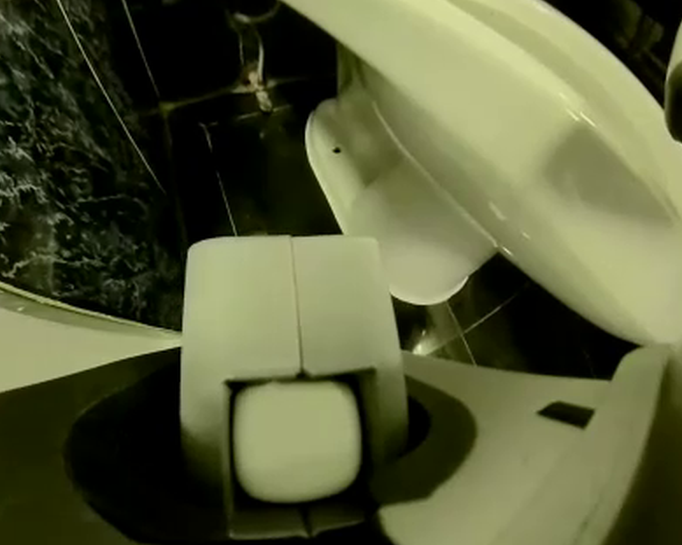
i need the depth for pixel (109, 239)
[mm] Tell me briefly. Roughly 148 mm from the viewpoint.
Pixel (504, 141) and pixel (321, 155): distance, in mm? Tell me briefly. Somewhere around 431 mm.
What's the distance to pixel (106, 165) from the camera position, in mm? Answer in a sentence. I'd estimate 152 mm.
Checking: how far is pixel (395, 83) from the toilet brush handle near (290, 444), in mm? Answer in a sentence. I get 185 mm.
